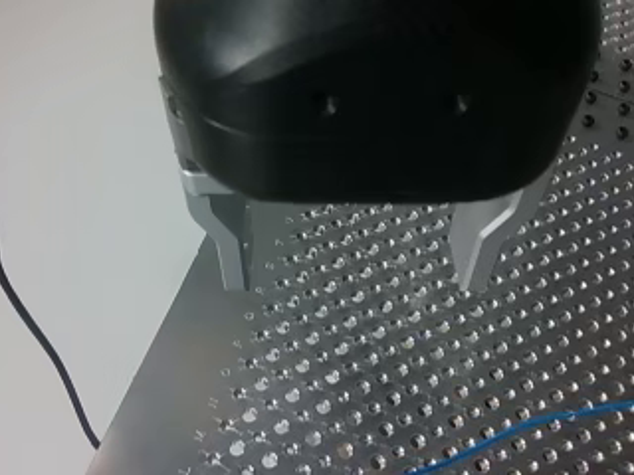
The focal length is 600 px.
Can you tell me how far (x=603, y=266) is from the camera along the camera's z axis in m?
0.448

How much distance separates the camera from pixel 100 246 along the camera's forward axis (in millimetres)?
399

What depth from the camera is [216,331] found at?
37.7cm

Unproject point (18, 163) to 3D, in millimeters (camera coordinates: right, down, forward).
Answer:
(-210, -52, 425)

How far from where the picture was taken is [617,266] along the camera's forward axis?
45.0 centimetres

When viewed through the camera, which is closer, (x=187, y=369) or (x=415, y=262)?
(x=187, y=369)

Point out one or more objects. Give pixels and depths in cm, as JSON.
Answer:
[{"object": "perforated table", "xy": [518, 327], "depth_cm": 41.1}]

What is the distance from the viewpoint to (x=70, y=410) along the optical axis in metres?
0.344

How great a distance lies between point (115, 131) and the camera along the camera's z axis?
0.451m

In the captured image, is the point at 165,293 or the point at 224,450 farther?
the point at 165,293

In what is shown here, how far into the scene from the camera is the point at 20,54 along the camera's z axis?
48.0 centimetres

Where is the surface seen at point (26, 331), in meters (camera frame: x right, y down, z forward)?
(-0.177, 0.057, 0.365)

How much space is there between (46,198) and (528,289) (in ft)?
1.120

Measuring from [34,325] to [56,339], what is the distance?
15 mm

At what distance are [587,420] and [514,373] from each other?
5.3 cm

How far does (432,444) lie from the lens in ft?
1.182

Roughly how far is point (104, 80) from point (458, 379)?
0.348 metres

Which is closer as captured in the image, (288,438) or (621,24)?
(288,438)
